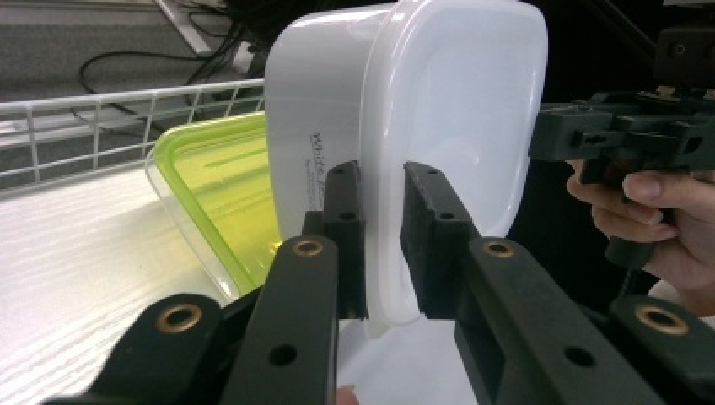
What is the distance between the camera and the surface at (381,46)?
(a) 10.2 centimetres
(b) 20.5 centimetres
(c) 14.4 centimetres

(a) 10.2 centimetres

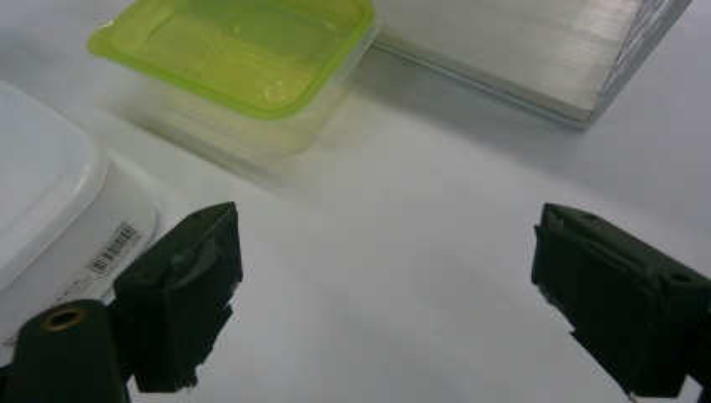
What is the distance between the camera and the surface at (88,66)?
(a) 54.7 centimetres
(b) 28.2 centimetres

(b) 28.2 centimetres

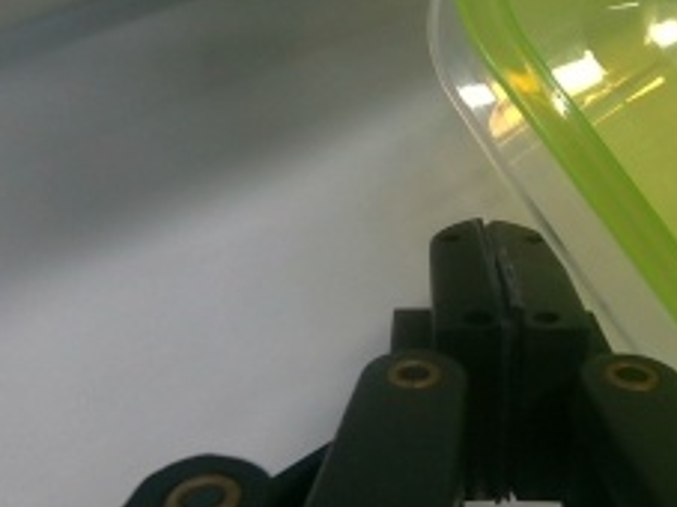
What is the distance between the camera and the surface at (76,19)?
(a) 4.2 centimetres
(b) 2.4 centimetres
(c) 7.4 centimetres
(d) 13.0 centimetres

(d) 13.0 centimetres

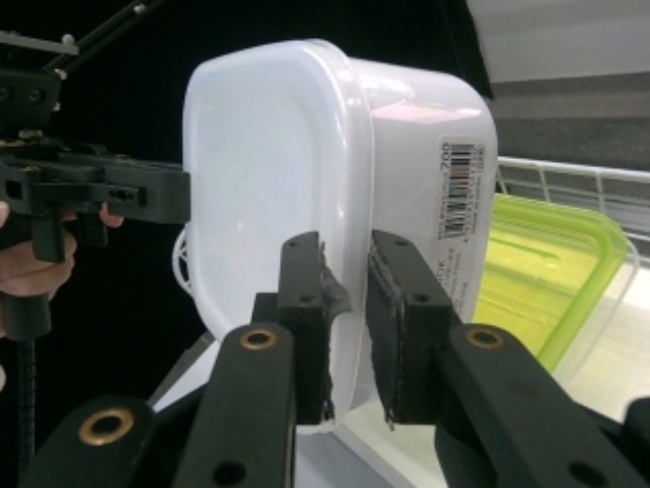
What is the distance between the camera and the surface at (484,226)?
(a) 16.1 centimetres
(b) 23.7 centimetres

(a) 16.1 centimetres

